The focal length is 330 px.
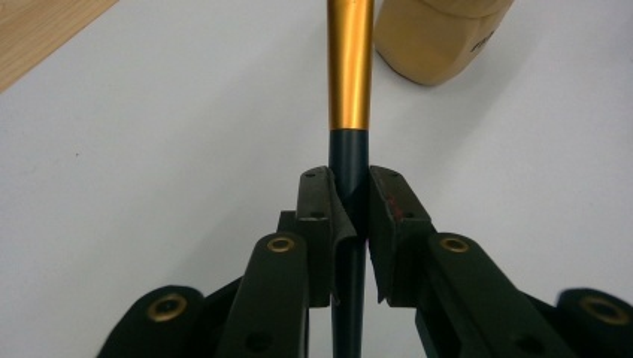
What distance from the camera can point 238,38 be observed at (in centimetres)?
23.7

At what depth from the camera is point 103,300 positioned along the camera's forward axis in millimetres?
183

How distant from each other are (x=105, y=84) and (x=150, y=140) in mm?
57

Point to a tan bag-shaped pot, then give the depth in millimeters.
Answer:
[436, 38], 185 millimeters

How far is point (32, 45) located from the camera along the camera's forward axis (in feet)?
0.833

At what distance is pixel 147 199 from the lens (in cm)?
20.1

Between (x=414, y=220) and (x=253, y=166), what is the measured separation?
149mm

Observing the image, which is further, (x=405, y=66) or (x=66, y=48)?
(x=66, y=48)

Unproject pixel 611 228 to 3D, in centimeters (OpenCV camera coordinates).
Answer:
(18.1, 3.1, 19.8)

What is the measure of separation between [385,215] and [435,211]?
134mm

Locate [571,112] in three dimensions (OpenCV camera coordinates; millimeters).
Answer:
(175, -46, 221)

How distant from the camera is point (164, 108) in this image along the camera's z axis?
0.720 feet

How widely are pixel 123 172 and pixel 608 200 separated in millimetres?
309

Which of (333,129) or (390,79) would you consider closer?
(333,129)

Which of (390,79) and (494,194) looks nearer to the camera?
(494,194)

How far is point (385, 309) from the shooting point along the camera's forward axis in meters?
0.183

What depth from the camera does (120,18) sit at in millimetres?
241

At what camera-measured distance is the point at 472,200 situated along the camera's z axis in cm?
20.3
